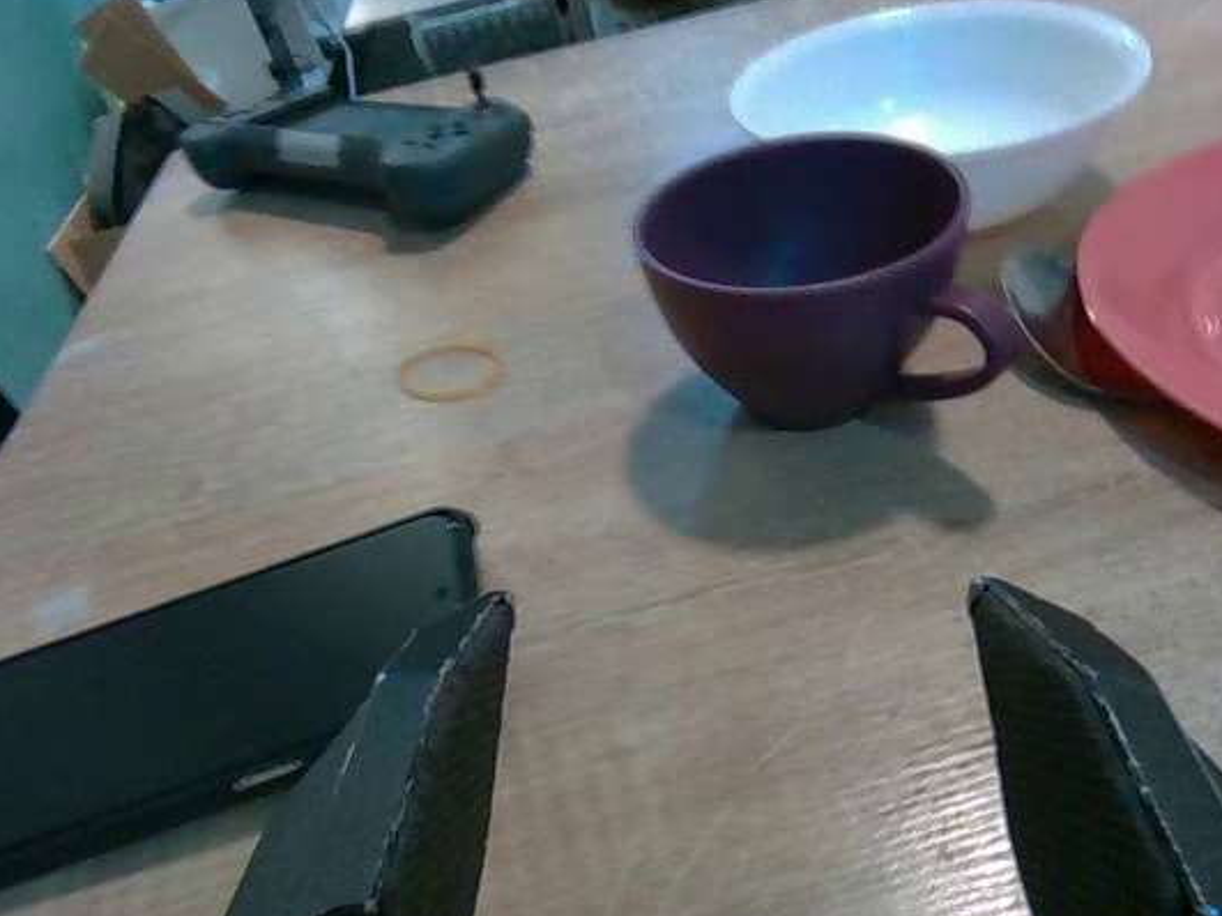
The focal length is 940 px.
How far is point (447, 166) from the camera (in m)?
0.454
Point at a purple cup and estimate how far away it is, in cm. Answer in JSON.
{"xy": [799, 256], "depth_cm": 32.3}
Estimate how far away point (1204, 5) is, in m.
0.501
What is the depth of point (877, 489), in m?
0.274
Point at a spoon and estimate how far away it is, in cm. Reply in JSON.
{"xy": [1039, 279], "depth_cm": 32.1}
